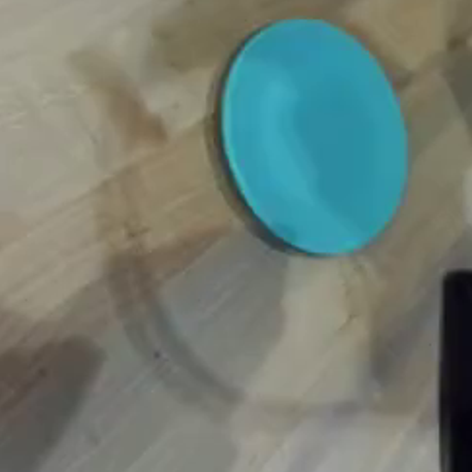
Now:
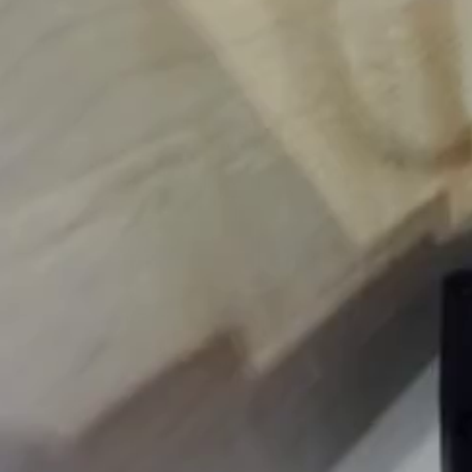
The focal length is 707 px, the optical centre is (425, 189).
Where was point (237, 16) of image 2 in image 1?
out of view
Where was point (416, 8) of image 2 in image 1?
[74, 58]
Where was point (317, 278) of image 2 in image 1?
[44, 207]
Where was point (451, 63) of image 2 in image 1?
[120, 84]
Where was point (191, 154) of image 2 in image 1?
out of view
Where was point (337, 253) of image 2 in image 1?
[57, 193]
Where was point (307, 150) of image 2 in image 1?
[11, 136]
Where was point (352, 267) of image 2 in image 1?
[74, 202]
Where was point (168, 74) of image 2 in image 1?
out of view
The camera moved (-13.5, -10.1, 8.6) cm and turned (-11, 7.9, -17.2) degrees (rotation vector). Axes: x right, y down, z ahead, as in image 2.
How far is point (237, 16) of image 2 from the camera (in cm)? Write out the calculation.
Same point in image 1: out of view, so can't triangulate
Depth ~ 10.5 cm
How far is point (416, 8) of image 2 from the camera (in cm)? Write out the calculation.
Same point in image 1: (74, 58)
Lens distortion: small
Without the rotation = (74, 58) rotated by (11, -7.9, 17.2) degrees = (-1, -239)
Shift in x = -1 - 416 = -417 px
Pixels from centre = -1 - 425 = -426 px
Depth = (focal length * move right - pixels from centre * move ahead) / shift = (707 * (-13.5) - (-426) * 8.6) / (-417) = (-9544.5 - (-3663.6)) / (-417) = -5880.9 / (-417) = 14.1 cm
